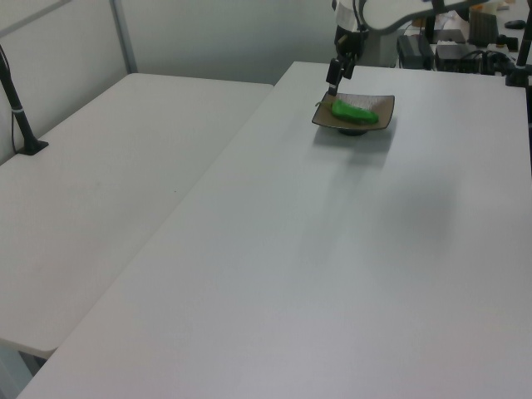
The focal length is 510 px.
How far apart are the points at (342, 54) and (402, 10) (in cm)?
23.9
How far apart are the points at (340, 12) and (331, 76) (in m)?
0.153
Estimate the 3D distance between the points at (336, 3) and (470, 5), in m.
0.343
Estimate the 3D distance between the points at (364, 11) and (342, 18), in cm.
13.9
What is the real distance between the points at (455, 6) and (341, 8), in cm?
27.7
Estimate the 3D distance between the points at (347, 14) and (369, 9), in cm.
13.4
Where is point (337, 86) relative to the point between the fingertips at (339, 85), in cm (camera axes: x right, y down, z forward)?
-1.4, 1.6, -5.3
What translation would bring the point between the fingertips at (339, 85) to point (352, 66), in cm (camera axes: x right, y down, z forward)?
3.2, -4.8, -0.1
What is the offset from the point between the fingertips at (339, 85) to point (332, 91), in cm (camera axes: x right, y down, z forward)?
-2.3, 2.7, -4.6
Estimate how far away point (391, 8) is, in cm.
97.2
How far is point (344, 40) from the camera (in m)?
1.167
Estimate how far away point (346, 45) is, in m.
1.173
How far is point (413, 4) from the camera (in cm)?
95.4
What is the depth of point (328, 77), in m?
1.209
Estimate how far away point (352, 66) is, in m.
1.293
